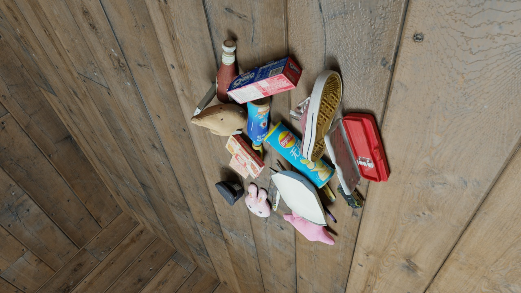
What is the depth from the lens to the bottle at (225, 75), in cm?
101.6
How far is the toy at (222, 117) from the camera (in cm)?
108.1
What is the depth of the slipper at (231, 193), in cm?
154.1
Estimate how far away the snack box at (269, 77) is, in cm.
92.7
